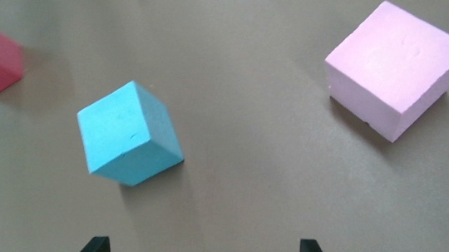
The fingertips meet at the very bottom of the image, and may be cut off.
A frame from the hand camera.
Question: How far across, left or right, is the blue block seen at (128, 133) from the jaws?
1: 0.069 m to the left 2: 0.069 m to the right
Answer: 1

Question: Advance the TCP 0.06 m along its approach direction: would it remain short of the blue block seen at (128, 133)?
1: No 2: Yes
Answer: 2

Question: In this camera frame, is the blue block seen at (128, 133) above or below where the gripper is pointing, i.e. should it move up or down?
1: up 2: down
Answer: 1

